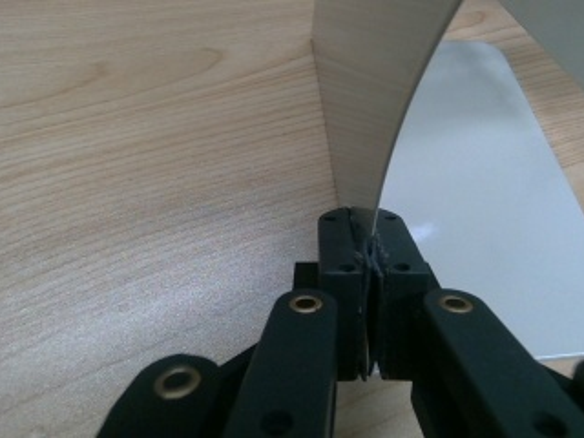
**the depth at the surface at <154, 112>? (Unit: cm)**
13.8

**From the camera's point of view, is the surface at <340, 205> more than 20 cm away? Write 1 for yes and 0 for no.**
0

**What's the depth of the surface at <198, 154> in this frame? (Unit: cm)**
13.0

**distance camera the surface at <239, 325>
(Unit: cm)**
10.2

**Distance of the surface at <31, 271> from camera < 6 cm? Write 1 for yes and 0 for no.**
0

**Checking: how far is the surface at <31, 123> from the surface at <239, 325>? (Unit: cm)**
9.5

